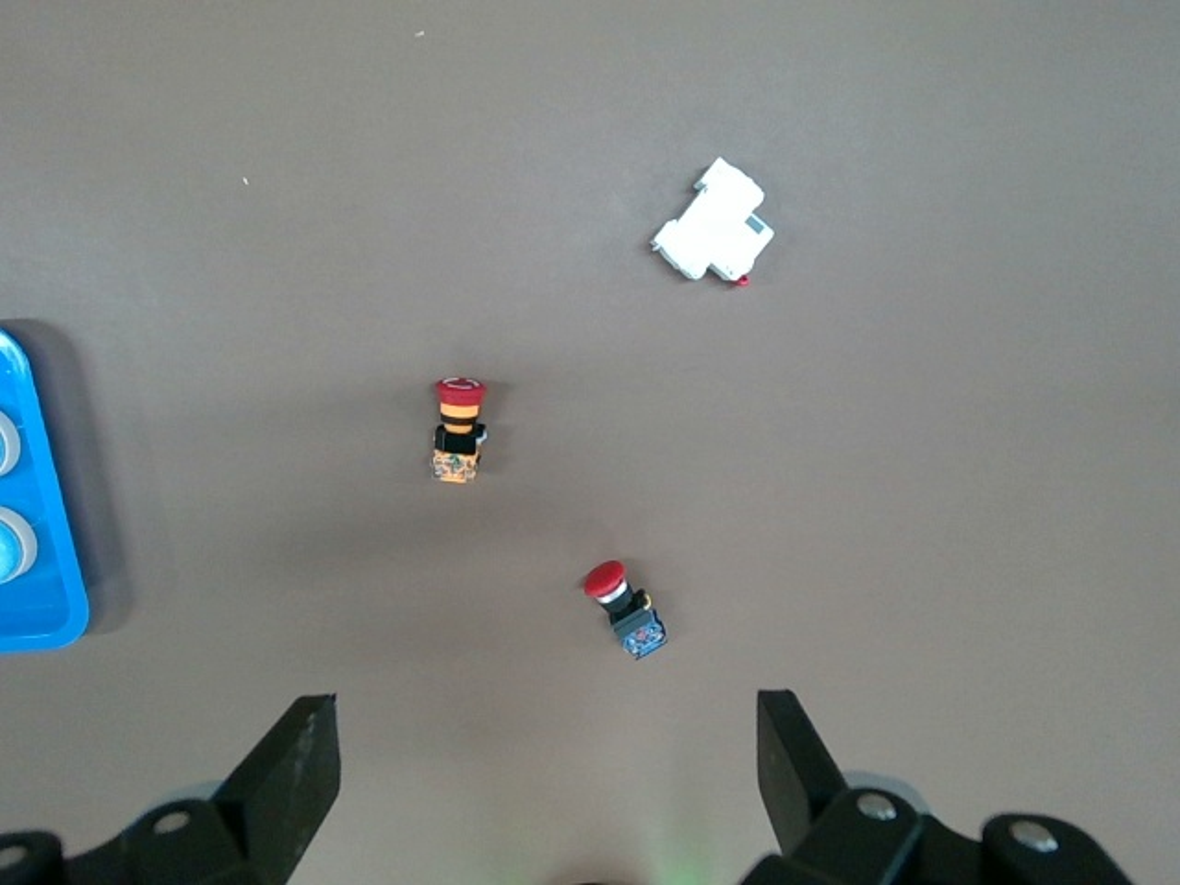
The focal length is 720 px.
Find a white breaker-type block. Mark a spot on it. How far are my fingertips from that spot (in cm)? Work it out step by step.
Where the fingertips would meet: at (547, 705), depth: about 16.4 cm
White breaker-type block: at (719, 235), depth: about 51.1 cm
Ahead = object depth - fingertip depth = 51.1 - 16.4 = 34.7 cm
Right of the fingertips: about 10.1 cm
Down from the fingertips: about -21.1 cm
Total distance = sqrt(ahead^2 + right^2 + down^2) = sqrt(34.7^2 + 10.1^2 + (-21.1)^2) = 41.8 cm
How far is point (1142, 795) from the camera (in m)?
0.670
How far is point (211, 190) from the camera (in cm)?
52.7
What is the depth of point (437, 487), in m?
0.583
